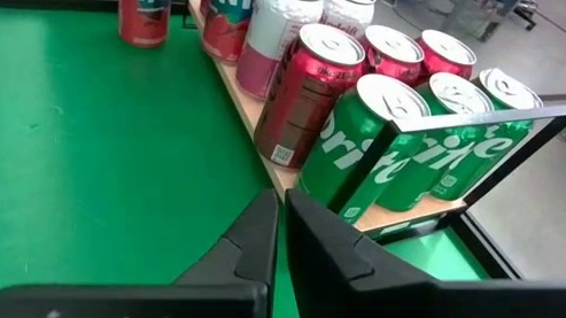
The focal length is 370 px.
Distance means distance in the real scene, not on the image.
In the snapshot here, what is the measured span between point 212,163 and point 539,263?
1811 mm

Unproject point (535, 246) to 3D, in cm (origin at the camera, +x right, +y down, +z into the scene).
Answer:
(112.1, 38.7, 177.1)

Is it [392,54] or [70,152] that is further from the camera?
[70,152]

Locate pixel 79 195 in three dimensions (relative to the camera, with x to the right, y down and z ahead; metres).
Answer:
(-0.179, 0.032, 0.315)

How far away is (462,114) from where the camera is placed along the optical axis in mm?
252

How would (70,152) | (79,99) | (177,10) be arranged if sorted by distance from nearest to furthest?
(70,152)
(79,99)
(177,10)

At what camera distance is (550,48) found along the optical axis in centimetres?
363.5

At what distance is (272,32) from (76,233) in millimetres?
248

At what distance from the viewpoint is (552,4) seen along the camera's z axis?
4.624m

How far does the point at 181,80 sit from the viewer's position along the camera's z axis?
461mm

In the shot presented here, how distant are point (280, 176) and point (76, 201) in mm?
181

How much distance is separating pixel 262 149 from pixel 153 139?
12.4cm

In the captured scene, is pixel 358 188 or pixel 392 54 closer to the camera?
pixel 358 188

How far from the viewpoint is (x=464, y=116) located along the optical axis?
0.252 meters

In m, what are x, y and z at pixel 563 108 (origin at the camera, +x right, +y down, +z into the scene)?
(0.220, -0.040, 0.310)

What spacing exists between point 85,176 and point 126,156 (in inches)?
1.72

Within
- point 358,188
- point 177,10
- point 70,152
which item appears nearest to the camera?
point 358,188

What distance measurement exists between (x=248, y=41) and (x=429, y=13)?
3451 mm

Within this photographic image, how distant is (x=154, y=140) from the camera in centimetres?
38.3

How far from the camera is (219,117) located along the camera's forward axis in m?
0.439

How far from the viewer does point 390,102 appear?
10.12 inches

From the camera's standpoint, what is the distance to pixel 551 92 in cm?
293.7

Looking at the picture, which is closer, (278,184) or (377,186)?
(377,186)
